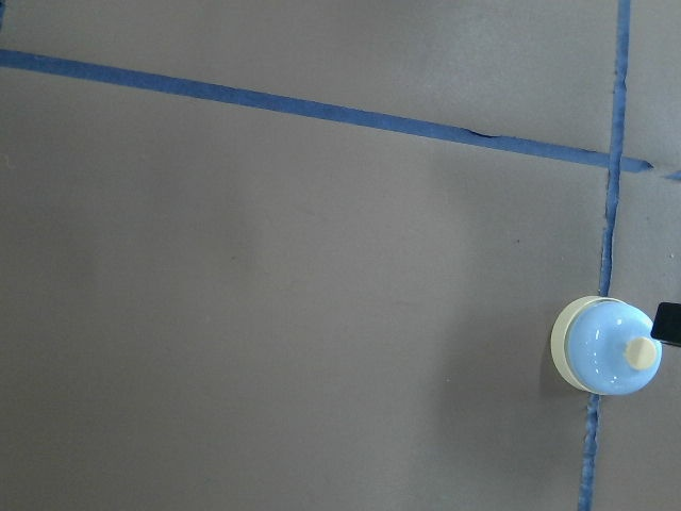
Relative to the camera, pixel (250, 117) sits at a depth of 30.2 centimetres.
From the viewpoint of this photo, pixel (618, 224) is 34.6 centimetres away.
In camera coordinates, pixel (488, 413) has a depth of 32.3 centimetres.
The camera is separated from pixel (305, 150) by 30.8 centimetres.
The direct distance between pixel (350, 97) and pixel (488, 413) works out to 22.3 centimetres.
